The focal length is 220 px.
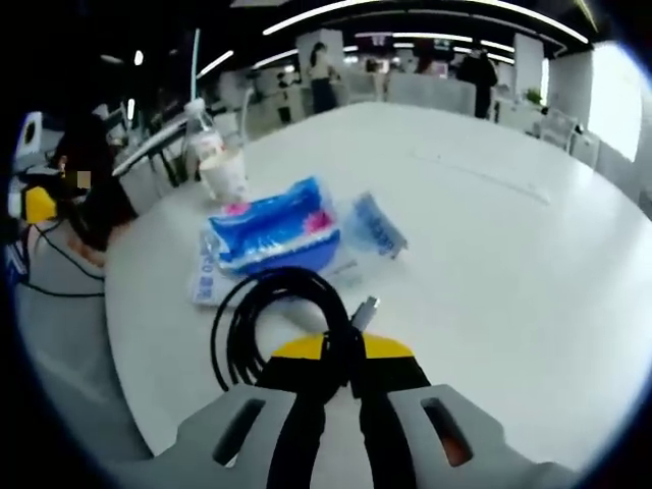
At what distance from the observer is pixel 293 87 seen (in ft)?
10.870

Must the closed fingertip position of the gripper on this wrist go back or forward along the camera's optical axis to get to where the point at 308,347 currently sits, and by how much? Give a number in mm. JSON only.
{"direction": "back", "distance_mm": 42}

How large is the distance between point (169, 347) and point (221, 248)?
12.1 cm

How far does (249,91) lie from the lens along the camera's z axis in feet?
3.553

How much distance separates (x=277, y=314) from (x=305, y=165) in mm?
287

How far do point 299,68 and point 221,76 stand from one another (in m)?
1.689

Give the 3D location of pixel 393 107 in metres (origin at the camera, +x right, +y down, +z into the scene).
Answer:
(0.249, -0.565, 0.780)

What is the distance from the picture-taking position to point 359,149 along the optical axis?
1.342 feet

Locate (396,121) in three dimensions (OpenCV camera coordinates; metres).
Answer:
(0.186, -0.358, 0.571)

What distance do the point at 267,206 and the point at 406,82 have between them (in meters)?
1.024

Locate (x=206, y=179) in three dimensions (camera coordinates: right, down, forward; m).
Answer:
(-0.176, -0.081, 0.249)

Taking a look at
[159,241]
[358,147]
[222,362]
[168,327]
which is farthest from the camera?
[358,147]

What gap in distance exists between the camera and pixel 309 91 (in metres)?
3.183

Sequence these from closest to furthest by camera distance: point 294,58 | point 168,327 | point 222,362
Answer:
point 222,362
point 168,327
point 294,58

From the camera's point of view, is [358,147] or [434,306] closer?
[434,306]

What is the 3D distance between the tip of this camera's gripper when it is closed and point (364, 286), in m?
0.057

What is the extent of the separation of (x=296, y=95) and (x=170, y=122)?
12.418 feet

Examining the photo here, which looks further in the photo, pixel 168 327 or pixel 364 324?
pixel 168 327

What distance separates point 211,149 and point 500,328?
0.410 metres

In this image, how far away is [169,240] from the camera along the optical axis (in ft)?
0.884

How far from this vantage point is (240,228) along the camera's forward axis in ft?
0.685

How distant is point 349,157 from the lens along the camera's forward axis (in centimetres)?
38.1

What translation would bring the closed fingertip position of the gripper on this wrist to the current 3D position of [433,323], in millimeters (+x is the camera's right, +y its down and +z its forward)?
(65, 10, 19)

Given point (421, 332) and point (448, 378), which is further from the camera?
point (421, 332)

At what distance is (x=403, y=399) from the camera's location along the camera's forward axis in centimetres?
5.0

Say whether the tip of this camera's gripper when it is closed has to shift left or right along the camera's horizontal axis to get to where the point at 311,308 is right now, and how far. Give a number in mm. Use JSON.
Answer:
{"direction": "left", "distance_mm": 31}

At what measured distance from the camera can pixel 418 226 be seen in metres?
0.227
